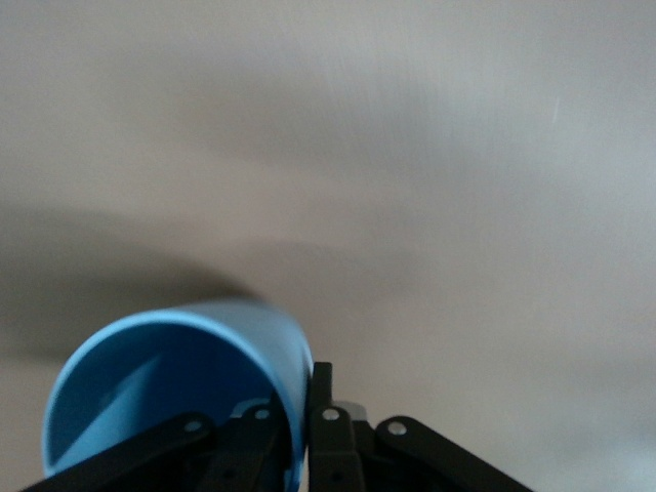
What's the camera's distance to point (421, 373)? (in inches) Around 11.5in.
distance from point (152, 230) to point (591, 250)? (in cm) Around 29.7cm, point to point.
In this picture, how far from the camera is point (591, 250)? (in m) Approximately 0.292m.
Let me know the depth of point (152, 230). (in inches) That's 7.1in.
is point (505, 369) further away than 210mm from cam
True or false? True.
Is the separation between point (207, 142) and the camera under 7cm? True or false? False.
